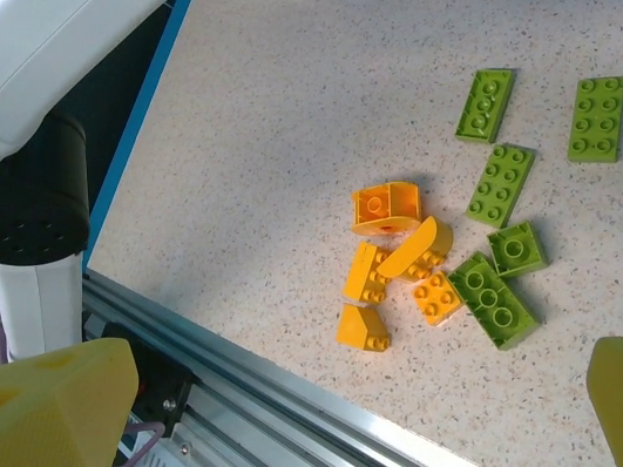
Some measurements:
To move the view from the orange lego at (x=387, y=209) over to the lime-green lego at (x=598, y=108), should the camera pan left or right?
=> right
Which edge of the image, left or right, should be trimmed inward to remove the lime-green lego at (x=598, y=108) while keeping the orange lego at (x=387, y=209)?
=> right
